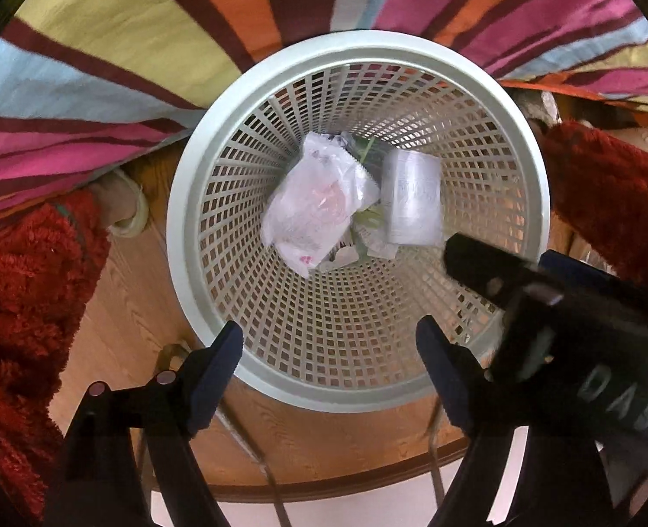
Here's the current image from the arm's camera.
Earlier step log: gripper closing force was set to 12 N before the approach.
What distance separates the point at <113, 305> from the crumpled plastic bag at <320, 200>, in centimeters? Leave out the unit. 43.5
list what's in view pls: A pale lattice basket with plastic items inside, striped fabric, shaggy red material, a wooden surface and black gripper parts.
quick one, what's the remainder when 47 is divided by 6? The remainder is 5, since 6 times 7 is 42.
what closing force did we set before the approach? 12 N
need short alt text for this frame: Gripper above a lattice basket holding plastic waste
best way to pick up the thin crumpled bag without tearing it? Pinch a bunched fold gently, lift slowly
